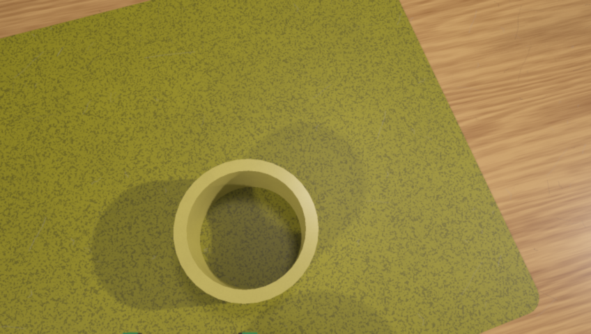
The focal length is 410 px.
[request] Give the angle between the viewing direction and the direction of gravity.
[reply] 16°
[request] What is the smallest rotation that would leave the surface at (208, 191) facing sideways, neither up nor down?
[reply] 1°
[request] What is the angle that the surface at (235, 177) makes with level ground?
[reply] 90°
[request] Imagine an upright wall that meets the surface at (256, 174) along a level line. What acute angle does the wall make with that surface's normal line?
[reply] 89°
